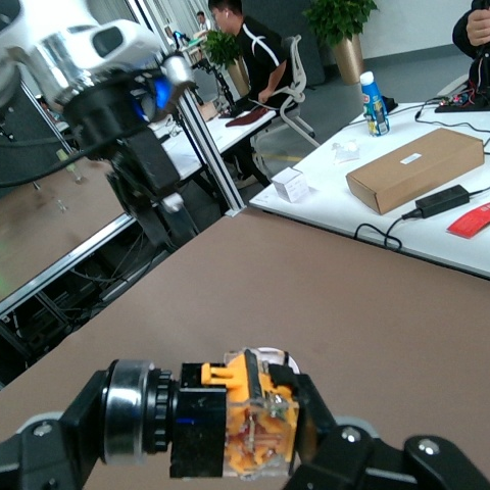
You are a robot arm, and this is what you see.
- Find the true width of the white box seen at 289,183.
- Around 3.9 in across.
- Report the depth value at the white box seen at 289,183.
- Depth: 47.3 in.
